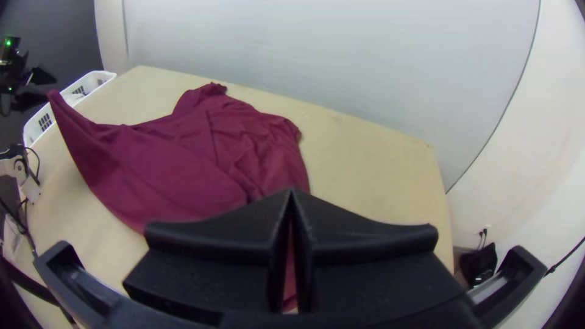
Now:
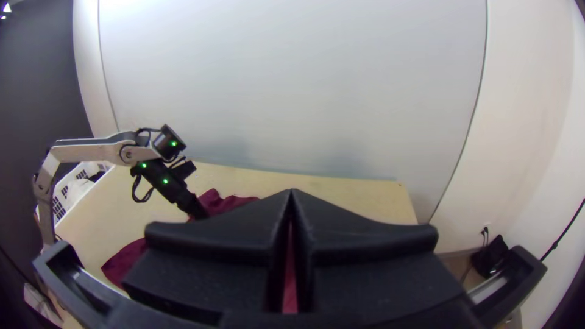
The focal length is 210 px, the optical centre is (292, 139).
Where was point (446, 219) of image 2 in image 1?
[455, 206]
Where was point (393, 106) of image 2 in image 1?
[435, 59]
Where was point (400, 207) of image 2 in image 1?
[428, 169]
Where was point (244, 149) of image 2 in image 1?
[260, 73]
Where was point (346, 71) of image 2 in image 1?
[393, 7]
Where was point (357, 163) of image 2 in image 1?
[383, 113]
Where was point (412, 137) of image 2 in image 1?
[447, 100]
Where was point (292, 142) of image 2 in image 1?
[317, 72]
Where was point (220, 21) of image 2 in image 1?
out of view
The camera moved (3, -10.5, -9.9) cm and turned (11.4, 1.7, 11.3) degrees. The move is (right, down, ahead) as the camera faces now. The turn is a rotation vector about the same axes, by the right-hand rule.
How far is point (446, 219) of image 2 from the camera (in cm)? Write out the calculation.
Match in image 1: (455, 206)
Lens distortion: too large to triangulate
Depth: about 84.2 cm
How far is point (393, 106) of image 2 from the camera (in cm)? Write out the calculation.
Match in image 1: (435, 59)
Lens distortion: too large to triangulate
Depth: about 65.0 cm
